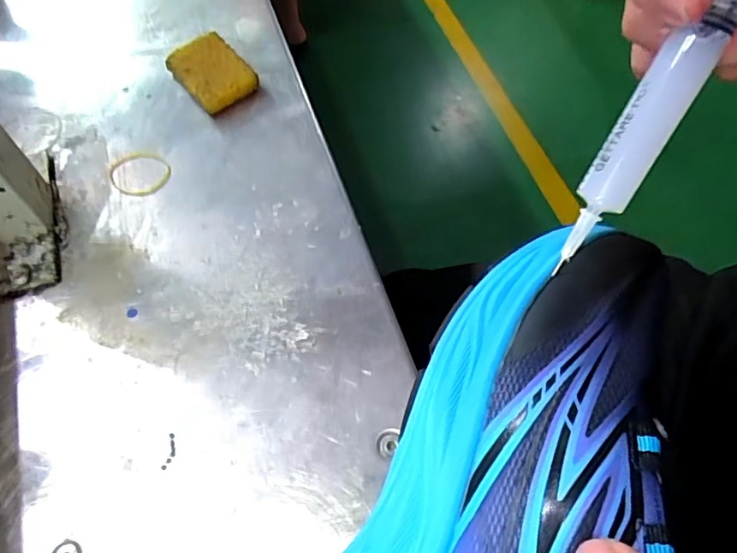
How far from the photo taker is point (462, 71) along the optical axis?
1.405 meters

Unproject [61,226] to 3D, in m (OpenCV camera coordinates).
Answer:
(-0.186, -0.030, 0.323)

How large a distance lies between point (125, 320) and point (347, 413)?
13.5 cm

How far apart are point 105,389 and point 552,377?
0.220 m

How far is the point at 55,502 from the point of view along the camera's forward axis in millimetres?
244

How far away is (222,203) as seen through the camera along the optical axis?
330 mm

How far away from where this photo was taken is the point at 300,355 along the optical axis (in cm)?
28.0

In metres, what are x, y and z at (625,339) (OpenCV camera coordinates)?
(0.084, 0.021, 0.177)

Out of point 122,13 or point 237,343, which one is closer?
point 237,343

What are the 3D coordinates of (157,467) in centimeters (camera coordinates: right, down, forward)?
(-10.1, 9.2, 25.2)

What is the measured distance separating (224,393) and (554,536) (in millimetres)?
177

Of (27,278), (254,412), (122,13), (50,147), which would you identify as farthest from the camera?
(122,13)

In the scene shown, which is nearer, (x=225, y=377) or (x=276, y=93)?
(x=225, y=377)

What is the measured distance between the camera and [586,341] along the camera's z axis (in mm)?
176

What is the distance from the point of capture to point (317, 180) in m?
0.335

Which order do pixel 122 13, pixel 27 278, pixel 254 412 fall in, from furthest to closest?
pixel 122 13 > pixel 27 278 > pixel 254 412

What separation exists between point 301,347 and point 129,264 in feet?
0.388

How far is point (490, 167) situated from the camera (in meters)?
1.273

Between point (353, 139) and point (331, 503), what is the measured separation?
1.037 metres

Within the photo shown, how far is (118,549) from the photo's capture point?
23.6 centimetres

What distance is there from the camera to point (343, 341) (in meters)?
0.283

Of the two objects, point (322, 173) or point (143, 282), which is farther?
point (322, 173)

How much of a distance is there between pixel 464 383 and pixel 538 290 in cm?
4.3
